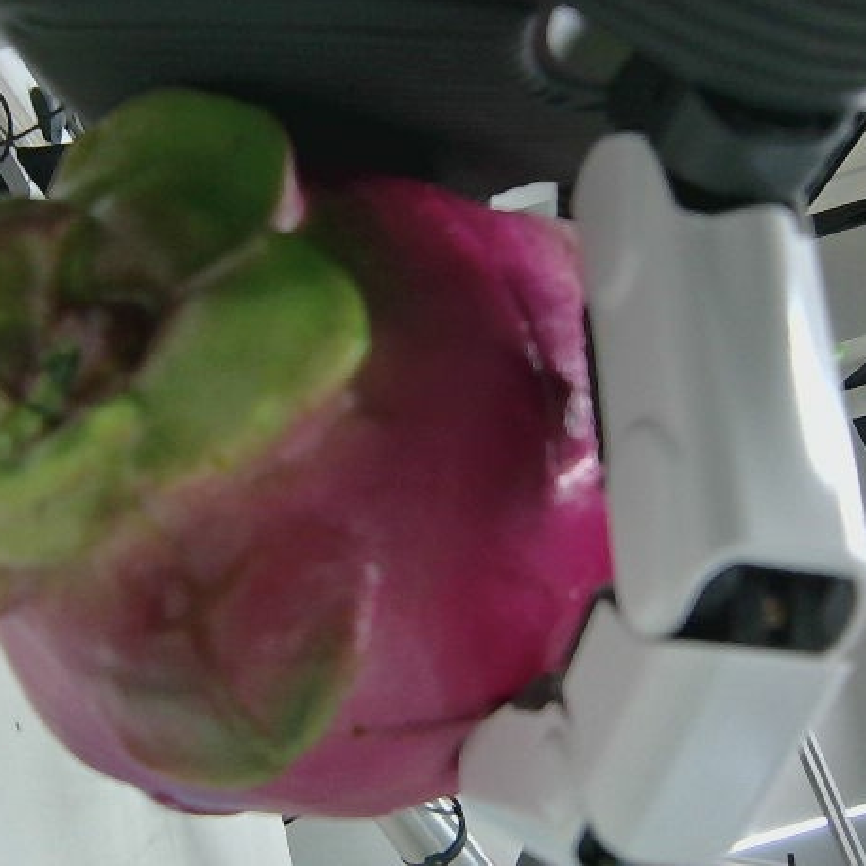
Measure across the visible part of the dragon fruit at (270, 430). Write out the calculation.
Actual size ≈ 6.9 cm
Edge pixels: (136, 784), (367, 178)
Size in the image = √((367 - 136)² + (784 - 178)²) = 649 px
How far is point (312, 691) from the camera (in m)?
0.09
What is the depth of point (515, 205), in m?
0.14
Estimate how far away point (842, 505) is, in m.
0.07
